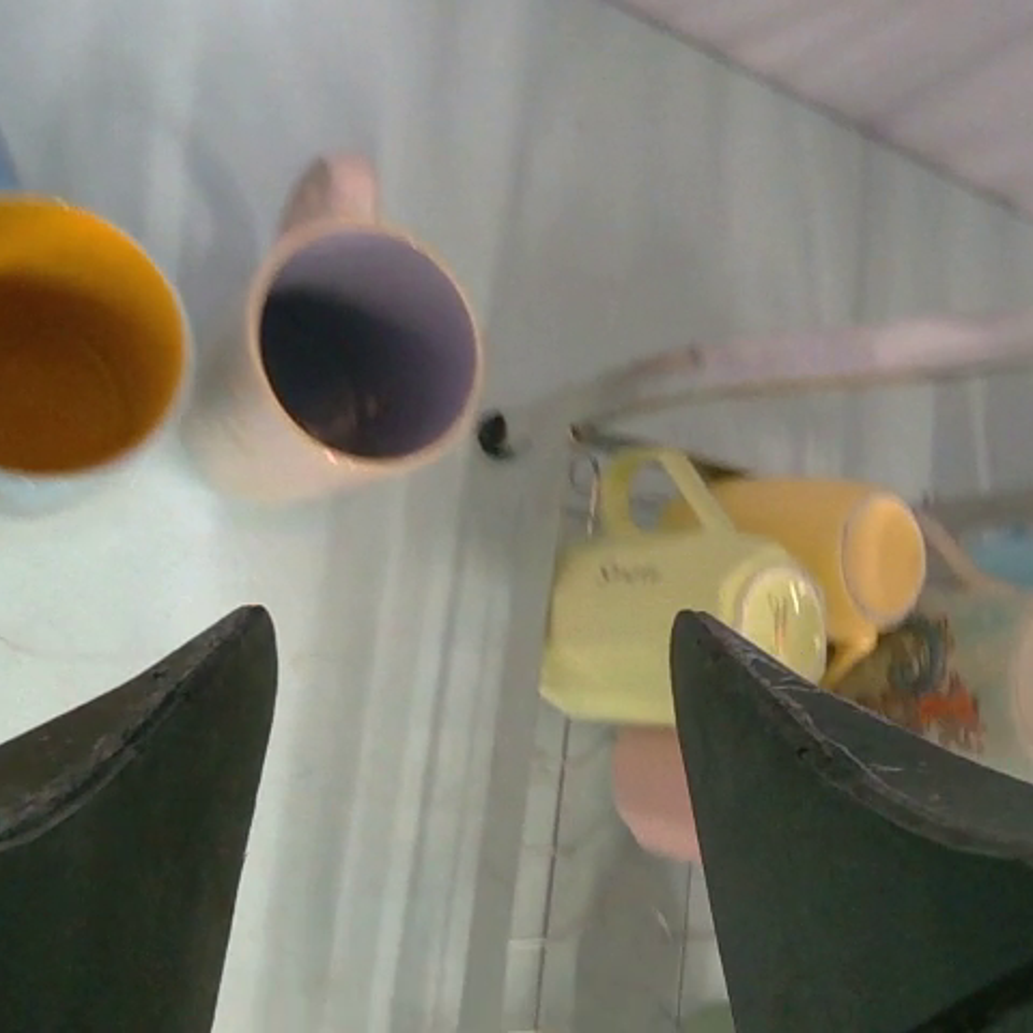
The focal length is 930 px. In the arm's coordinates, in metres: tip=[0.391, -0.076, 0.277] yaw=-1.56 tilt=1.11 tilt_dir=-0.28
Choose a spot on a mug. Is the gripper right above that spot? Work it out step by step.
Mug: pixel (33, 323)
Spot straight below the gripper: (152, 651)
Gap right in the picture ≈ -0.054 m
Gap up in the picture ≈ 0.122 m
Picture right, in the arm's axes = (cos(yaw), sin(yaw)) = (cos(-1.56), sin(-1.56)) = (0.011, -1.000)
Picture up, in the arm's axes = (-sin(yaw), cos(yaw)) = (1.000, 0.011)
Move = gap right × picture right + gap up × picture up = -0.054 × (0.011, -1.000) + 0.122 × (1.000, 0.011) = (0.121, 0.055) m
Goal = tip + move = (0.391, -0.076) + (0.121, 0.055) = (0.512, -0.021) m
Length of the move = √(0.121² + 0.055²) = 0.133 m
Lined up (within 0.02 m)? 0.133 ≥ 0.02, so no
